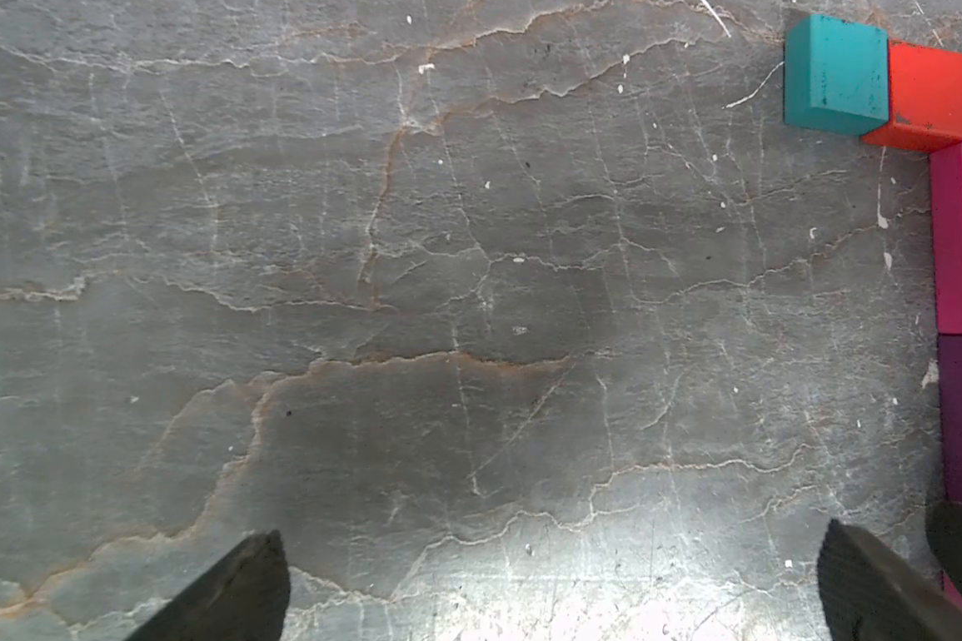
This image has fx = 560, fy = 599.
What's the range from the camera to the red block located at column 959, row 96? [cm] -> Close to 19cm.
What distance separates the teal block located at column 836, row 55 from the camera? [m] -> About 0.18m.
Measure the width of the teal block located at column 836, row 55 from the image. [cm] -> Roughly 3cm.
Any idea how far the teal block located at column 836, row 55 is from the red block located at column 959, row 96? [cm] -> I get 5cm.
